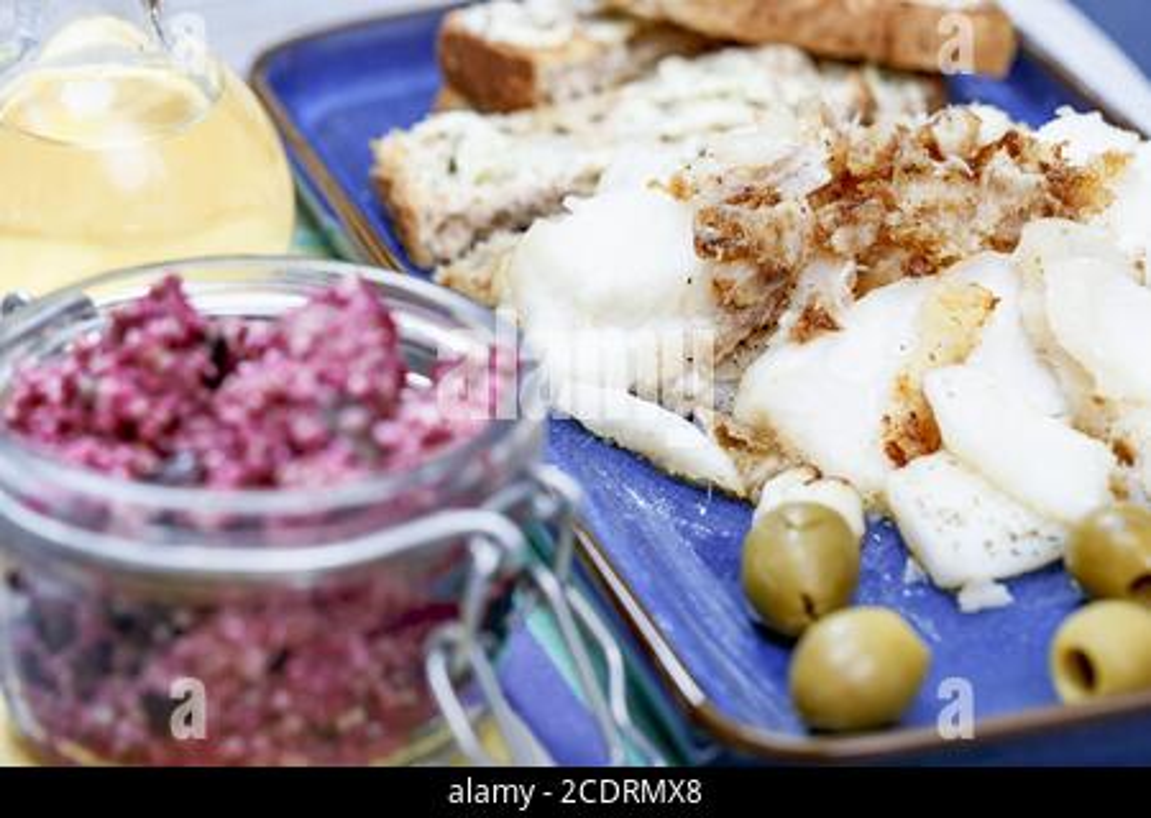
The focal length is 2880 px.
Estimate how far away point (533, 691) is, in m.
0.431
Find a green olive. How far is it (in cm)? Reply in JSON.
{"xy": [858, 671], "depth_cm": 41.3}
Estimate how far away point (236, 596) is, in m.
0.380
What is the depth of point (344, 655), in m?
0.388
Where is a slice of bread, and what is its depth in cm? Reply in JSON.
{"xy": [589, 134], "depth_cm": 56.0}
